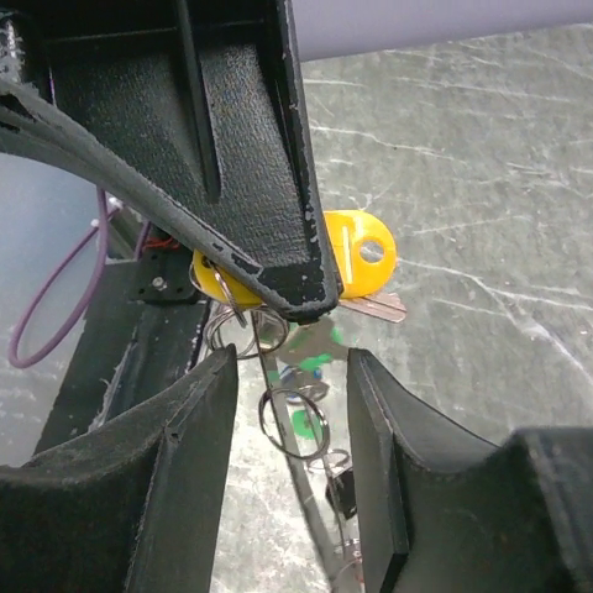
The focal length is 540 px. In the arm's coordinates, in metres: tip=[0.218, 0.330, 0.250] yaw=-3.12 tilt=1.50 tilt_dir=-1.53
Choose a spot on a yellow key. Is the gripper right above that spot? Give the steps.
Yellow key: pixel (356, 229)
Going straight down, the gripper lands at: (292, 361)
Error right in the image: about 0.023 m
Error up in the image: about 0.017 m
Image right, in the arm's axes = (cos(yaw), sin(yaw)) = (cos(-3.12), sin(-3.12)) = (-1.000, -0.022)
Image up, in the arm's axes = (-sin(yaw), cos(yaw)) = (0.022, -1.000)
Move = error right * image right + error up * image up = 0.023 * (-1.000, -0.022) + 0.017 * (0.022, -1.000) = (-0.023, -0.018) m
Target = tip + move = (0.218, 0.330) + (-0.023, -0.018) = (0.195, 0.312) m
Distance to move = sqrt((-0.023)^2 + (-0.018)^2) = 0.029 m
Lined up (within 0.02 m)? 0.029 >= 0.02, so no
